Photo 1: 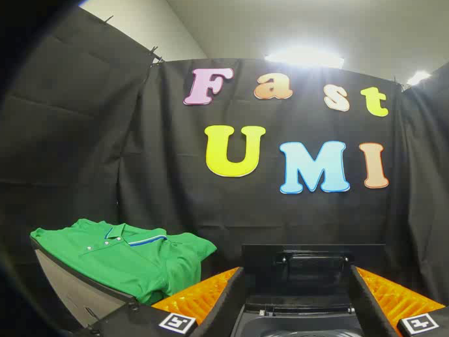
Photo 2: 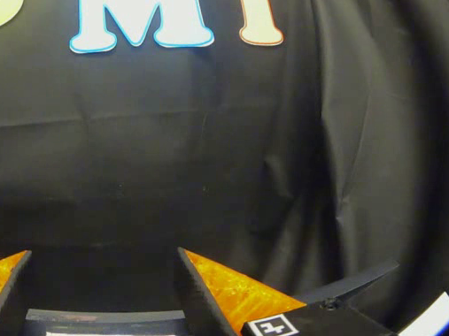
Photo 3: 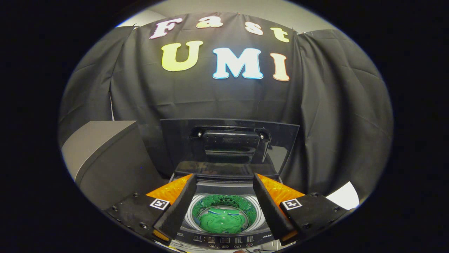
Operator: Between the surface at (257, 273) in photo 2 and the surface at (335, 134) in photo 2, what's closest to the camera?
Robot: the surface at (335, 134) in photo 2
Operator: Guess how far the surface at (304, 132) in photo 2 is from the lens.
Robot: 870 millimetres
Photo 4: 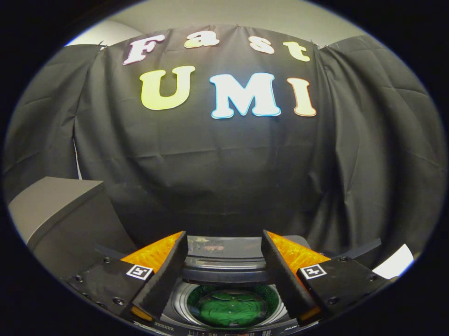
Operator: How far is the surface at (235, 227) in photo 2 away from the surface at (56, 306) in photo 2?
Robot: 669 millimetres
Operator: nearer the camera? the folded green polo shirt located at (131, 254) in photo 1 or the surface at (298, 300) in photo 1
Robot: the folded green polo shirt located at (131, 254) in photo 1
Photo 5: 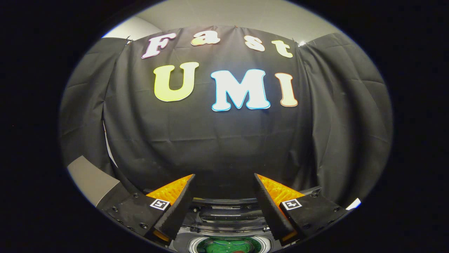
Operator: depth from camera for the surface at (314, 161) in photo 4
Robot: 807 millimetres
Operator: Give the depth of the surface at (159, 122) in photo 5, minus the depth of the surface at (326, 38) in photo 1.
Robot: -1235 millimetres
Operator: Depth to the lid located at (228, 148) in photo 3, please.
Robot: 292 millimetres
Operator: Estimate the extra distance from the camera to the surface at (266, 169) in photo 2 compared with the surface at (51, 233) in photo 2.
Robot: 277 millimetres
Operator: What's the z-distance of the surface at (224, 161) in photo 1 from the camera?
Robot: 1110 millimetres
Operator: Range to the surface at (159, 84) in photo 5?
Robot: 616 millimetres
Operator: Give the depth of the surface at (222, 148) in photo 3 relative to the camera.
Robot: 294 millimetres
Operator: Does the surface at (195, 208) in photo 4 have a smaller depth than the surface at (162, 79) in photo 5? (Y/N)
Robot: N
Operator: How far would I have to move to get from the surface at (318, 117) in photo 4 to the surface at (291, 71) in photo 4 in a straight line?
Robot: 365 millimetres
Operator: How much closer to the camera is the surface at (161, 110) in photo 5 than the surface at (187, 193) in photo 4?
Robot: 155 millimetres
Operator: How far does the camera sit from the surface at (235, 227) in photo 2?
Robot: 946 millimetres
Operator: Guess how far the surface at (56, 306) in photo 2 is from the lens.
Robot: 747 millimetres
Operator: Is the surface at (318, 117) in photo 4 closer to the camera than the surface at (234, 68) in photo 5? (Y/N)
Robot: N
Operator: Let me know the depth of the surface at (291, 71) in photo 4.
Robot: 672 millimetres
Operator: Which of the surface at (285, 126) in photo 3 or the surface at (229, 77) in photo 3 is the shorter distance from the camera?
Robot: the surface at (285, 126) in photo 3
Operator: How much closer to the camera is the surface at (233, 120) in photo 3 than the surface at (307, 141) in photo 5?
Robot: 408 millimetres
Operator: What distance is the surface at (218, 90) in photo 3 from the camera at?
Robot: 739 millimetres
